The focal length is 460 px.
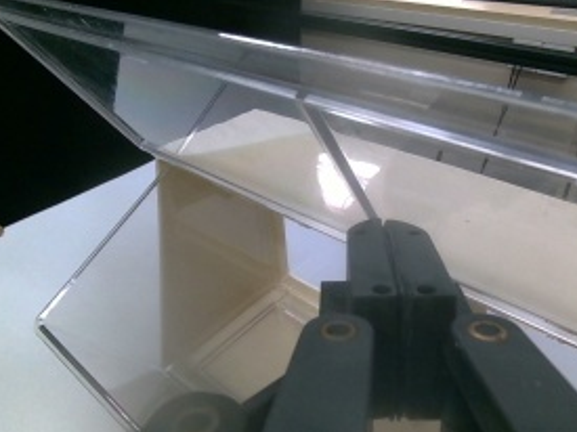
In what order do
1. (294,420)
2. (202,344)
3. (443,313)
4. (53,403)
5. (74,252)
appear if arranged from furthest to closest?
(74,252) > (53,403) > (202,344) > (443,313) > (294,420)

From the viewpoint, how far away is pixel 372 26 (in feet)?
4.040

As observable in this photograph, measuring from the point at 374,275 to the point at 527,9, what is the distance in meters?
1.595

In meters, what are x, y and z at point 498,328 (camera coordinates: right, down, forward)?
(0.033, 0.018, 0.068)

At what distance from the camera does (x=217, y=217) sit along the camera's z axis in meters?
0.255

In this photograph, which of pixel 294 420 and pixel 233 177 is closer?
pixel 294 420

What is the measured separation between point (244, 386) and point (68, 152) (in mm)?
1193

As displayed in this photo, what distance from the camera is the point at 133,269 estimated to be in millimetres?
228

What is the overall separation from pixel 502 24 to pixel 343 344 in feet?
4.916

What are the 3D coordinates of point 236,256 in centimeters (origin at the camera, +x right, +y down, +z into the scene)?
(-3.0, 2.4, 27.5)

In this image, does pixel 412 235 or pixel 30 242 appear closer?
pixel 412 235

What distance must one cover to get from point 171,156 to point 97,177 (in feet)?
4.126

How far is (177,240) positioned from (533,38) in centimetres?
138.2

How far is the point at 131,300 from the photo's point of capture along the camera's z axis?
23.1 cm

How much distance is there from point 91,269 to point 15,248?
0.463 meters

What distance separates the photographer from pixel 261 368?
0.266m

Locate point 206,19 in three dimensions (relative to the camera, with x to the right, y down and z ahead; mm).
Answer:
(-242, -594, 1434)

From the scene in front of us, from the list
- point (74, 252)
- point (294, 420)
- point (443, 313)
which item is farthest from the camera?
point (74, 252)

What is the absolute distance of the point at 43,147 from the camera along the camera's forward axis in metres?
1.236

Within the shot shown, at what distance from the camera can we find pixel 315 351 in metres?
0.066

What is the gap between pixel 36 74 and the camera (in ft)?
3.805

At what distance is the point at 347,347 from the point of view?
0.216 ft

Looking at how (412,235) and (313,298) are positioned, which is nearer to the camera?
(412,235)
